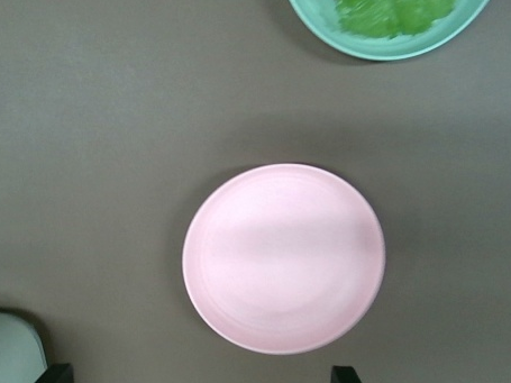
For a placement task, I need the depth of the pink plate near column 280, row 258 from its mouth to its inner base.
1.8 centimeters
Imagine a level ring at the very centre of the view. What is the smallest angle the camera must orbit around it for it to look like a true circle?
10 deg
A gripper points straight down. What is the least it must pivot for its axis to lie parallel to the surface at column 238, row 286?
85 deg
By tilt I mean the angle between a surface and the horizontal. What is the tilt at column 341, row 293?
21 deg
